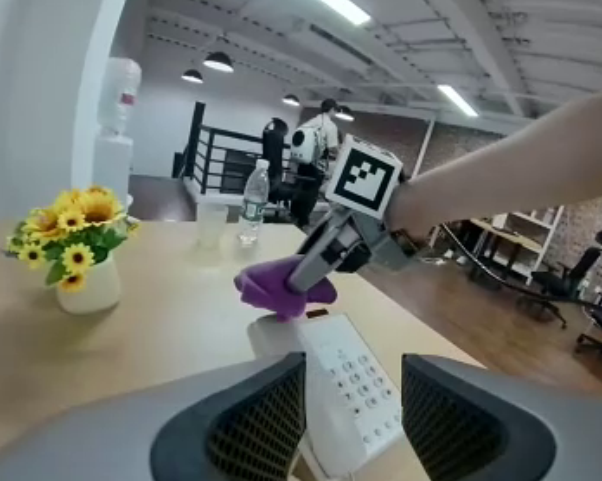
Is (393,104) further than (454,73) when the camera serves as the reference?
Yes

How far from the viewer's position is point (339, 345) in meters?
0.352

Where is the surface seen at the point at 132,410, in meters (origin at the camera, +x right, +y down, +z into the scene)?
(-0.043, 0.041, 0.054)

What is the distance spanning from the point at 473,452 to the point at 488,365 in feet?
7.271

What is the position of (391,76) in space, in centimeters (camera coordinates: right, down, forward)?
(163.6, -315.1, 427.6)

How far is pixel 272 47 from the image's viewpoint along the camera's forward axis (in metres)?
4.024

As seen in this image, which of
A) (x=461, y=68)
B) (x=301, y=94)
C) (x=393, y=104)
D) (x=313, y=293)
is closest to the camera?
(x=313, y=293)

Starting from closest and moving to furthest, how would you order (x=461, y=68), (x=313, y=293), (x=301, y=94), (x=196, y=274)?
(x=313, y=293) < (x=196, y=274) < (x=461, y=68) < (x=301, y=94)

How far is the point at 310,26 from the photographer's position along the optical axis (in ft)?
10.875

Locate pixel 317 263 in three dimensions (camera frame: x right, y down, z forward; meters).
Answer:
(0.018, 0.027, 0.297)

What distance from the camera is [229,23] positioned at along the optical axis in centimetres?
356.5

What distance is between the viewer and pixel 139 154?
15.702ft

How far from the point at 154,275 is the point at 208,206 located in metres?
0.234

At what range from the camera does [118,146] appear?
1425 mm

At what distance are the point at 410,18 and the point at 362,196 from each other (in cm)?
365.7

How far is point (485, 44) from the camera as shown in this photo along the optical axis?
1950 mm

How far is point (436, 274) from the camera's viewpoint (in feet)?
10.147

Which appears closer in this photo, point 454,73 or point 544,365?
point 544,365

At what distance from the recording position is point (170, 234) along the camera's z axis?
680 mm

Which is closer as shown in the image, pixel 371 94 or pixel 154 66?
pixel 154 66

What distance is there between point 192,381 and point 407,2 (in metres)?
3.632

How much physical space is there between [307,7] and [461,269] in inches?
171.71

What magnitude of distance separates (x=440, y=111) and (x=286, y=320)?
5.711 metres
